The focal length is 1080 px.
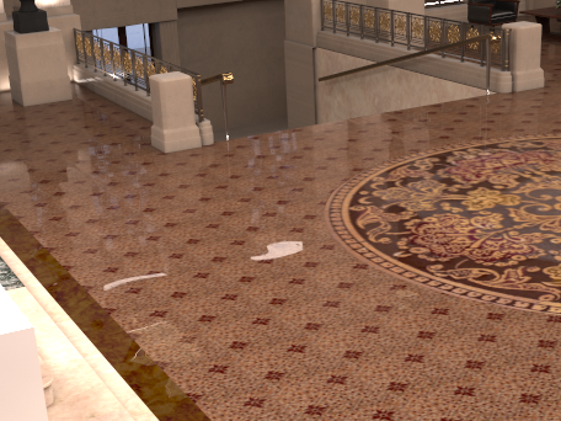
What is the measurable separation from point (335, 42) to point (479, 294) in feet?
34.8

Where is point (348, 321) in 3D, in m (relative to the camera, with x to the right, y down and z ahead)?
(0.47, 0.78, 7.51)

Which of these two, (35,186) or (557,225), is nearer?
(557,225)

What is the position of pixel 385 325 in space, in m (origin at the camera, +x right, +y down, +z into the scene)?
(0.72, 0.79, 7.42)

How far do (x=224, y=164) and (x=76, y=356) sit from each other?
200 inches

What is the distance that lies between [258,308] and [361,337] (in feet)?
3.01

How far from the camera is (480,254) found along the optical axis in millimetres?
8676

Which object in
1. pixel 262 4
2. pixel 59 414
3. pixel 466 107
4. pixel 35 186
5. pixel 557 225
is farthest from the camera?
pixel 262 4

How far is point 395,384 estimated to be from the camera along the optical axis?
21.5ft

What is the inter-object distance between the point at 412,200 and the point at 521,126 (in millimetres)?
2968

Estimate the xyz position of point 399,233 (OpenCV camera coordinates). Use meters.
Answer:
(1.01, 0.20, 9.26)

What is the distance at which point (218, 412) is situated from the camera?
20.8 feet

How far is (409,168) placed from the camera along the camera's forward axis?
1117 centimetres

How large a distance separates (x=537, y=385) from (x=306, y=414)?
140cm

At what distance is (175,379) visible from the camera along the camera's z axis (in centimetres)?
678

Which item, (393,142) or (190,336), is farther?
(393,142)

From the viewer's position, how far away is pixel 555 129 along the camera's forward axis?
12297 millimetres

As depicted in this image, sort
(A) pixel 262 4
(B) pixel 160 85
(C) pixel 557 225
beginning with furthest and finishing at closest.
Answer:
(A) pixel 262 4 > (B) pixel 160 85 > (C) pixel 557 225

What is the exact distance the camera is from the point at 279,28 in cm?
2626

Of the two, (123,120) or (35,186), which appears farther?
(123,120)

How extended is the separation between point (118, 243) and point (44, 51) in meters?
6.52

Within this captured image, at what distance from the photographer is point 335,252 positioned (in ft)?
29.1

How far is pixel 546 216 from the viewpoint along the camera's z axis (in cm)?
949
